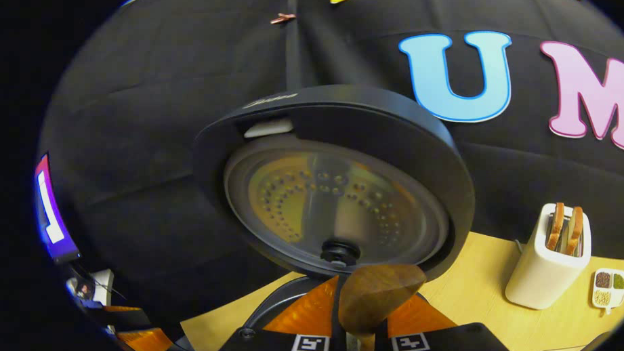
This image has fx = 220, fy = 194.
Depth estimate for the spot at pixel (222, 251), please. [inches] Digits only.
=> 40
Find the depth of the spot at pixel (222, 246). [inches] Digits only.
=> 40
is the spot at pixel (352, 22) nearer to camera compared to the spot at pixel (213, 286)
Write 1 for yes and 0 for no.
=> 1
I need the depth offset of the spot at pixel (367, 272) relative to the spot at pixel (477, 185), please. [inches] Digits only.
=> -19
